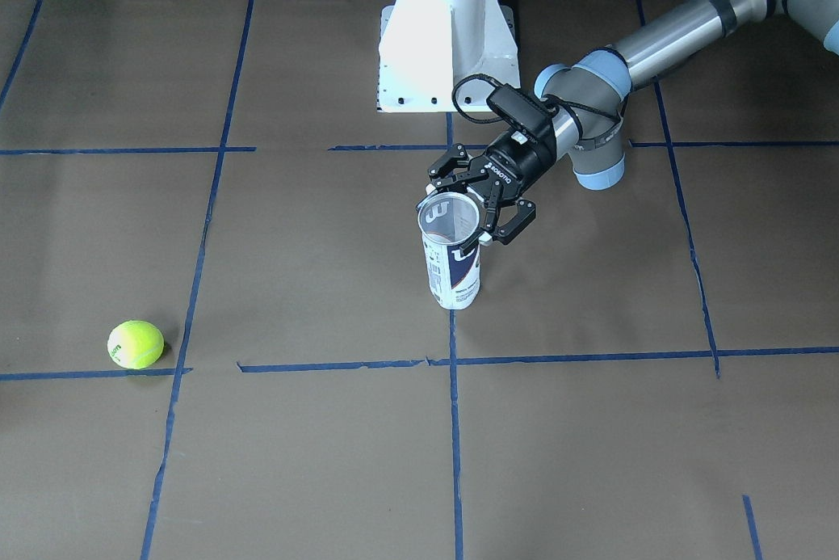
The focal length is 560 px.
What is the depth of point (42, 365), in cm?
80.7
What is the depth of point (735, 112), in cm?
106.2
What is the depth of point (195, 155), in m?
0.96
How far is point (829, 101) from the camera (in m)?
1.08
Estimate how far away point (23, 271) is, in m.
0.86
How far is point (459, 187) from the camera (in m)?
0.71
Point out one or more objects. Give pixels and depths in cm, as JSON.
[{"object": "yellow tennis ball", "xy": [131, 344], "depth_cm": 75.9}]
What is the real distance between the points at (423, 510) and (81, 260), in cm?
66.4
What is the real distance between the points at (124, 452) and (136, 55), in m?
0.75
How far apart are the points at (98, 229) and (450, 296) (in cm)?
58.3
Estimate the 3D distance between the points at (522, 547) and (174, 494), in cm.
46.8
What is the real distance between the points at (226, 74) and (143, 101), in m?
0.15
